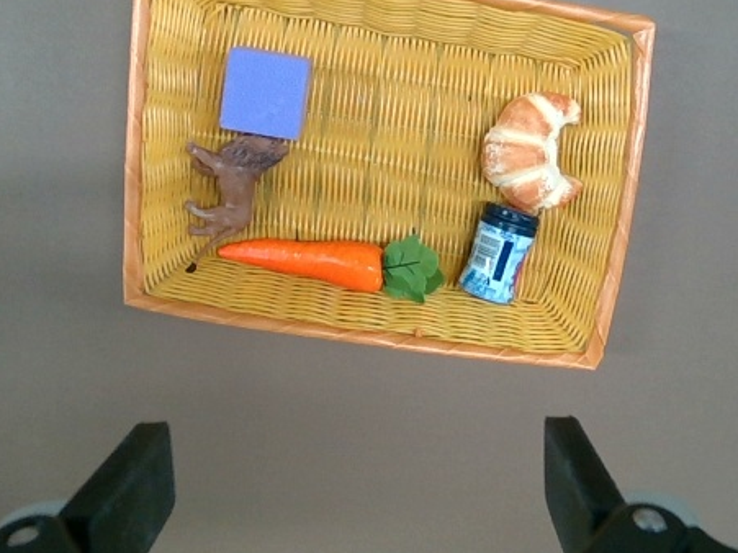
### vertical distance from gripper axis to the basket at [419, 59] (end-effector frame)?
up: 13.2 cm

### In the left-right direction, how far is the basket from the fingers?
right: 2.9 cm

### Say the depth of the basket.
about 53.6 cm

